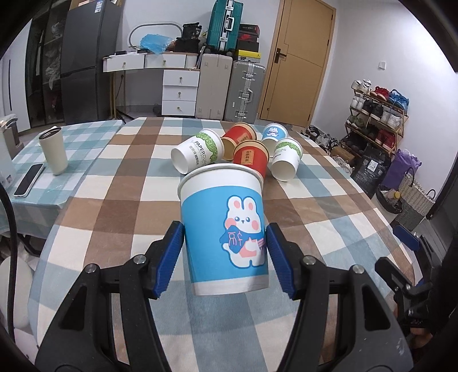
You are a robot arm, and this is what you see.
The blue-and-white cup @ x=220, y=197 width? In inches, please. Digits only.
2.1
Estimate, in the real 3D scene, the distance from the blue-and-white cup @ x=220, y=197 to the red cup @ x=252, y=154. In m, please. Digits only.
0.237
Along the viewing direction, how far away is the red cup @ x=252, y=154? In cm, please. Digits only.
33.3
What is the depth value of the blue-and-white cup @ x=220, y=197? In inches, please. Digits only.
4.3
